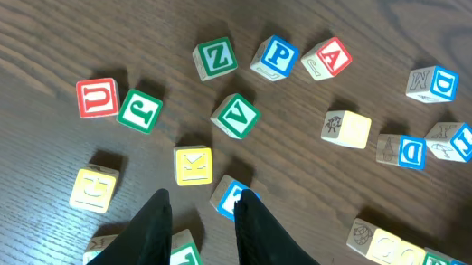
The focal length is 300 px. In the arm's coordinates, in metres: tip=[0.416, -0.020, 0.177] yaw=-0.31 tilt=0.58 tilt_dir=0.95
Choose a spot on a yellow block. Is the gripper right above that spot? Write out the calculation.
Yellow block: at (193, 159)
Going straight down, the gripper lands at: (160, 155)
Gap right in the image ≈ 0.026 m
Gap up in the image ≈ -0.001 m
Image right, in the arm's axes = (cos(yaw), sin(yaw)) = (cos(-0.31), sin(-0.31)) = (0.952, -0.305)
Image up, in the arm's axes = (-sin(yaw), cos(yaw)) = (0.305, 0.952)
Move = gap right × image right + gap up × image up = 0.026 × (0.952, -0.305) + (-0.001) × (0.305, 0.952) = (0.024, -0.009) m
New position = tip + move = (0.416, -0.020) + (0.024, -0.009) = (0.440, -0.029) m
Length of the move = √(0.024² + (-0.009)²) = 0.026 m
Lined up (within 0.02 m)? 0.026 ≥ 0.02, so no
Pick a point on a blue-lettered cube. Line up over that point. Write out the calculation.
Blue-lettered cube: at (432, 80)
Going straight down, the gripper lands at: (160, 155)
Gap right in the image ≈ 0.270 m
Gap up in the image ≈ 0.077 m
Image right, in the arm's axes = (cos(yaw), sin(yaw)) = (cos(-0.31), sin(-0.31)) = (0.952, -0.305)
Image up, in the arm's axes = (-sin(yaw), cos(yaw)) = (0.305, 0.952)
Move = gap right × image right + gap up × image up = 0.270 × (0.952, -0.305) + 0.077 × (0.305, 0.952) = (0.281, -0.009) m
New position = tip + move = (0.416, -0.020) + (0.281, -0.009) = (0.697, -0.029) m
Length of the move = √(0.281² + (-0.009)²) = 0.281 m
Lined up to begin with (within 0.02 m)? 0.281 ≥ 0.02, so no
